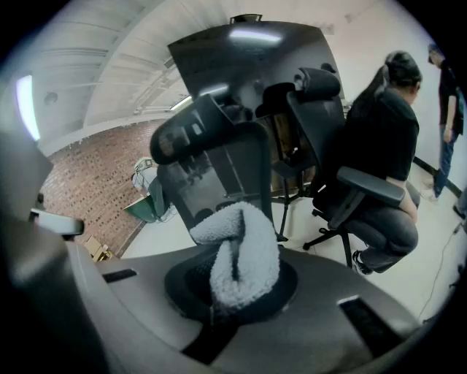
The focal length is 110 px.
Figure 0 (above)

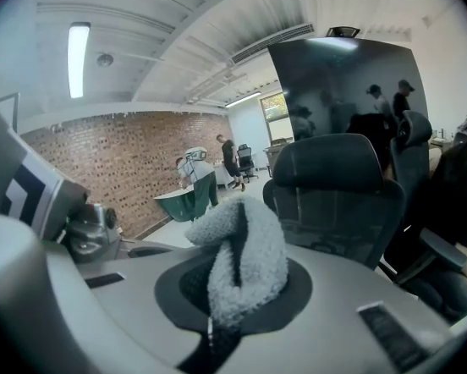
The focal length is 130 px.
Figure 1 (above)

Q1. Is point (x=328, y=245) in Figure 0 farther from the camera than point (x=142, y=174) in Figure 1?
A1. no

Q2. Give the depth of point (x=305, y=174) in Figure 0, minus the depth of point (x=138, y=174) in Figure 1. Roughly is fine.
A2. -1268 millimetres

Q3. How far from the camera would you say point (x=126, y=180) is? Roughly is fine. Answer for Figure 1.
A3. 2119 millimetres

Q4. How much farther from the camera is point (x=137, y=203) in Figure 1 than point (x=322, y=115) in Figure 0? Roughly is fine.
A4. 1900 millimetres

